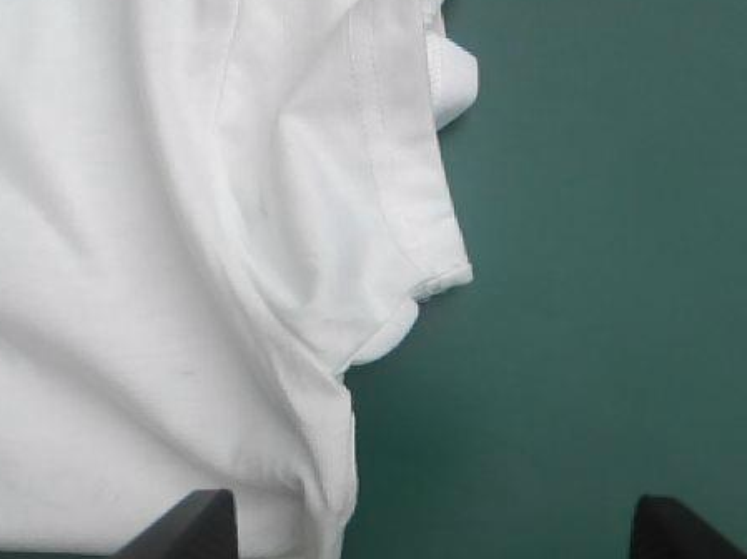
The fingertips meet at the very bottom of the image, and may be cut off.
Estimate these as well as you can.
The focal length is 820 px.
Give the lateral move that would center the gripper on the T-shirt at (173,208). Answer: Approximately 8.0 cm left.
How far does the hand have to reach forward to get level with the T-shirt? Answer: Around 15.2 cm forward.
